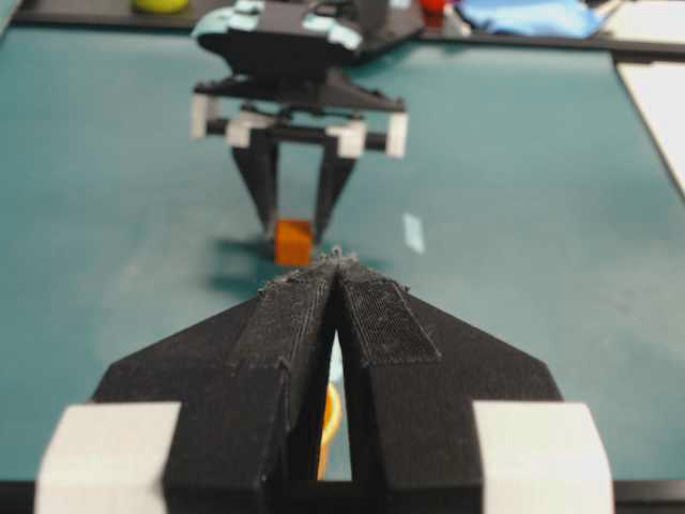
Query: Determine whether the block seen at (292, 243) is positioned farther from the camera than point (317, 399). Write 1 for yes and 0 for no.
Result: 1
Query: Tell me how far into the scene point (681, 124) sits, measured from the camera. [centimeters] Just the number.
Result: 67.5
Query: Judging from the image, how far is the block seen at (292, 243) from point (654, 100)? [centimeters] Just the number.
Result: 47.3
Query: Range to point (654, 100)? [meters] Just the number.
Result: 0.715
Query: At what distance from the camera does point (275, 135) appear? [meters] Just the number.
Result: 0.427
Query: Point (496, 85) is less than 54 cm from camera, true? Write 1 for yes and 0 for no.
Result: 0
